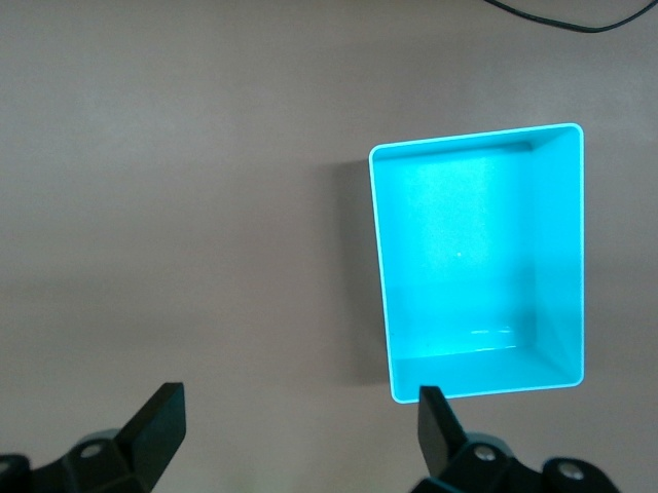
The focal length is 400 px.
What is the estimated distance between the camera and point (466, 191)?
0.548 m

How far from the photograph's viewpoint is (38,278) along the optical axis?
1.903 feet

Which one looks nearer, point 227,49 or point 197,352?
point 227,49

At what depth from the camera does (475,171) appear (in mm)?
543

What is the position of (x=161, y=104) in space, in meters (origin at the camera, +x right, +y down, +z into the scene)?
(-0.230, -0.195, 0.536)

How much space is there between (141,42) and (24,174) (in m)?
0.250

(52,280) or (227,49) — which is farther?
(52,280)

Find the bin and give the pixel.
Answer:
[382,268]

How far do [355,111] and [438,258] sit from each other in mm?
233

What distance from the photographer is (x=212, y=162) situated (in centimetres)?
54.7

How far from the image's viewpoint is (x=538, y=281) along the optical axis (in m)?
0.559

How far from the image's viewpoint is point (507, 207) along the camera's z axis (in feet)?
1.804

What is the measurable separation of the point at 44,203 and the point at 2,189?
0.202ft

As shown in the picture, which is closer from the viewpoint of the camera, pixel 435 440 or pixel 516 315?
pixel 435 440

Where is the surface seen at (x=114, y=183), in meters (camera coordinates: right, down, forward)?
(-0.305, -0.091, 0.555)

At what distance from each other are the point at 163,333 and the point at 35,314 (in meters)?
0.195

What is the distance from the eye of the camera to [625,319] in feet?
1.865

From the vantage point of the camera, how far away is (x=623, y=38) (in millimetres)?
509
